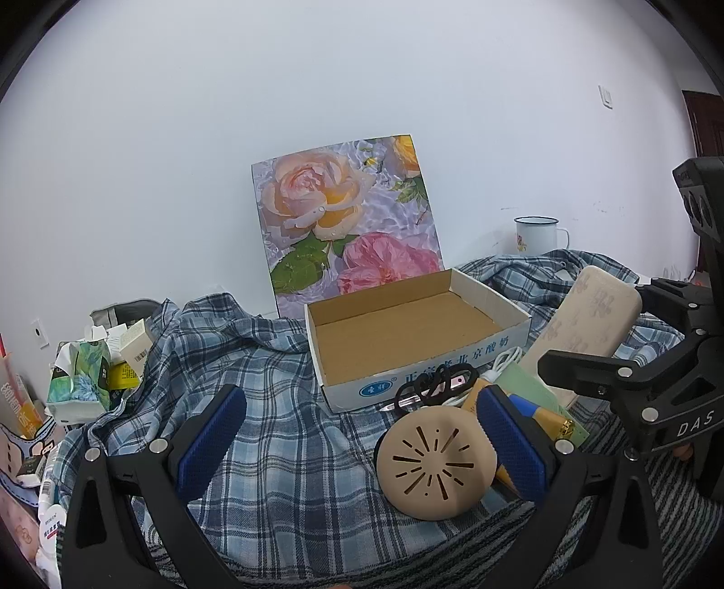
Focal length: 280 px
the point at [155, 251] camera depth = 17.9 in
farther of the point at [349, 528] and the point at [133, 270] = The point at [133, 270]
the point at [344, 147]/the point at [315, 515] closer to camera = The point at [315, 515]
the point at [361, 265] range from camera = 18.3 in
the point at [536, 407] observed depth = 5.8 in
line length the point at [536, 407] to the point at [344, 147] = 18.9 in
